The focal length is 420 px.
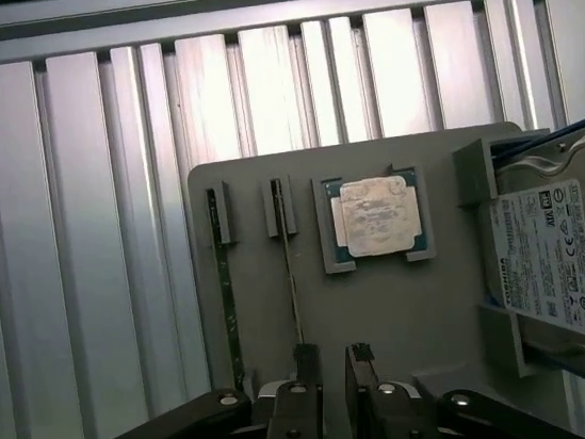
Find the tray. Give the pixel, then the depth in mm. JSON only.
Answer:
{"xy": [392, 323], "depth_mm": 245}

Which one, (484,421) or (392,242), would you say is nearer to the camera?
(484,421)

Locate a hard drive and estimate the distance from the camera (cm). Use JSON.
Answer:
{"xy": [558, 255], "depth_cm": 17.1}

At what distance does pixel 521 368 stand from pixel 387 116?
6.29 inches

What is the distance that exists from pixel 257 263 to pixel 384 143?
0.344 feet

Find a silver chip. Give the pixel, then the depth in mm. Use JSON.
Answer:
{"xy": [376, 216], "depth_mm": 236}

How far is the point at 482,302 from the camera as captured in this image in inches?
9.68

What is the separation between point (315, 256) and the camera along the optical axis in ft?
0.812

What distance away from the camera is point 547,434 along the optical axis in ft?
0.270

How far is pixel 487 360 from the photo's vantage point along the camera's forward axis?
0.244 m

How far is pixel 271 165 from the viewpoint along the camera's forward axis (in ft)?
0.828

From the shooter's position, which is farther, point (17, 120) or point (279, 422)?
point (17, 120)

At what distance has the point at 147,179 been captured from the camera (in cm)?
25.8

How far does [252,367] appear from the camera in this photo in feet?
0.799

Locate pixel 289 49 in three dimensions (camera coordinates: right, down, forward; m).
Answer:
(-0.002, -0.106, 0.263)

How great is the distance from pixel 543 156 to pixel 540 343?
88 millimetres

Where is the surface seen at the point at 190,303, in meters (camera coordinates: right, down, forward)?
(-0.061, 0.050, 0.253)

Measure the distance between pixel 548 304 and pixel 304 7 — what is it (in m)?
0.217

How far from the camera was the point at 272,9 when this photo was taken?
26.4 centimetres

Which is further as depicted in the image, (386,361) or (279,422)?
(386,361)
